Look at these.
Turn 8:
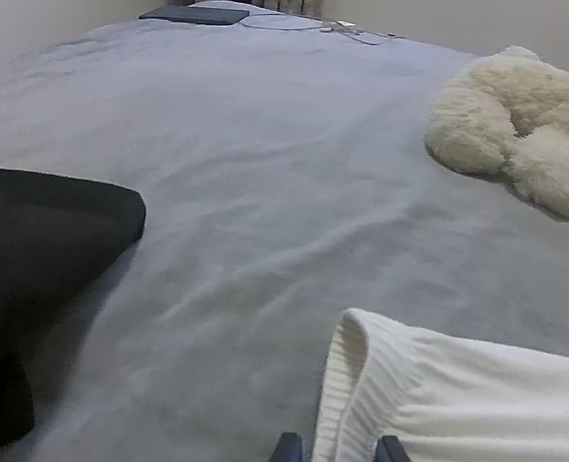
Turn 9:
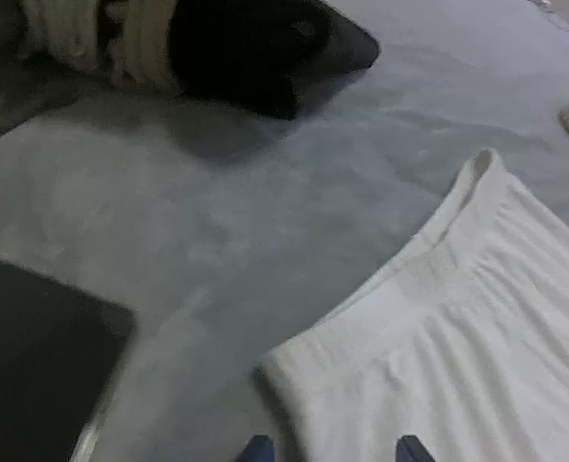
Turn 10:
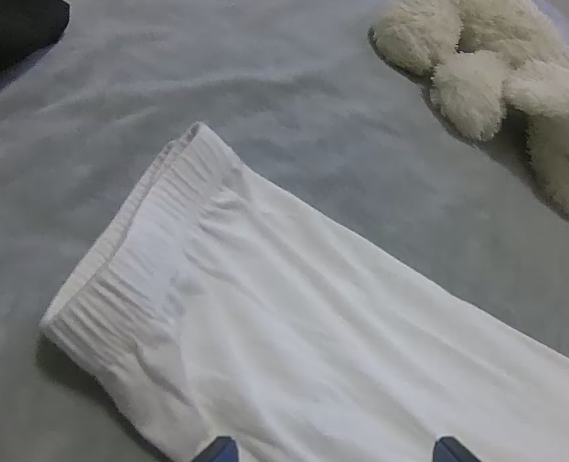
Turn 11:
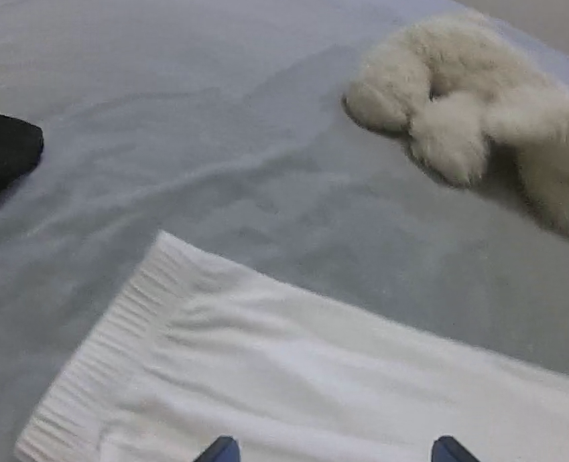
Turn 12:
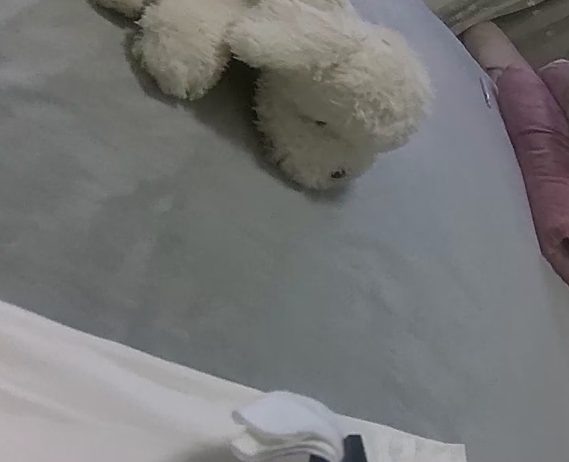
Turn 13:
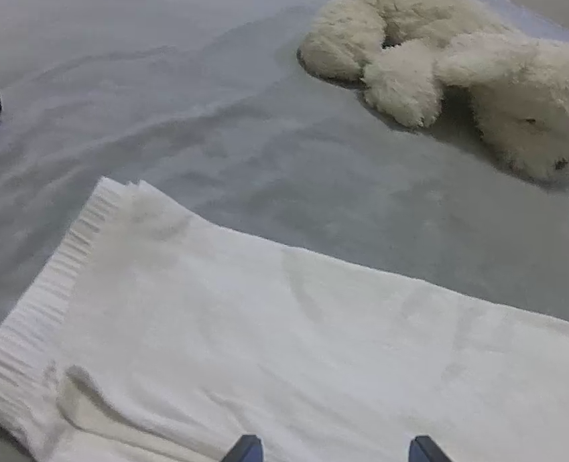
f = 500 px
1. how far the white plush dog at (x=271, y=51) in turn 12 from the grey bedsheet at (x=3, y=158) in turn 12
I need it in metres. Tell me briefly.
My estimate is 0.163 m.
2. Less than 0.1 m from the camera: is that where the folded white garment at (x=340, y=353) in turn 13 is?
no
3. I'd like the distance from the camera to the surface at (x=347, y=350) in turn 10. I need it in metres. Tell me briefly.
That's 0.202 m.
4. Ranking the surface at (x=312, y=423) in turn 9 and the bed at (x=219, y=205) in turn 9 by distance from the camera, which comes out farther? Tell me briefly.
The bed at (x=219, y=205) in turn 9.
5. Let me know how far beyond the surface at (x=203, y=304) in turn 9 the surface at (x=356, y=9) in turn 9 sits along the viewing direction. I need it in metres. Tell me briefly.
Depth difference is 0.300 m.
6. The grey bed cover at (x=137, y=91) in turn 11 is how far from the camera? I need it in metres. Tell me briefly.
Estimated at 0.388 m.
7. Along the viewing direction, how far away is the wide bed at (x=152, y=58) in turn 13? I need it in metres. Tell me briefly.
Close to 0.384 m.
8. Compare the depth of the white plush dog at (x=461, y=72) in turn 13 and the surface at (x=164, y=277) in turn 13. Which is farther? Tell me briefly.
I think the white plush dog at (x=461, y=72) in turn 13.
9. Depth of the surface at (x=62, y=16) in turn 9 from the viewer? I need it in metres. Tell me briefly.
Estimated at 0.221 m.
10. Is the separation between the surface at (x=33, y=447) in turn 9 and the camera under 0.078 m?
no
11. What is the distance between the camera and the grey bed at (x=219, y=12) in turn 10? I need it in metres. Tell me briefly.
Around 0.348 m.
